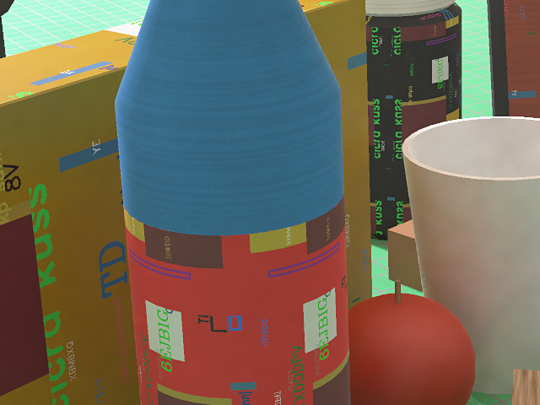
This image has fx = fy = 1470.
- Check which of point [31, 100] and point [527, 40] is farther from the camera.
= point [527, 40]
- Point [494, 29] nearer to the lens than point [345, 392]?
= no
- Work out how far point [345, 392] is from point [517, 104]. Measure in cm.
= 45.3
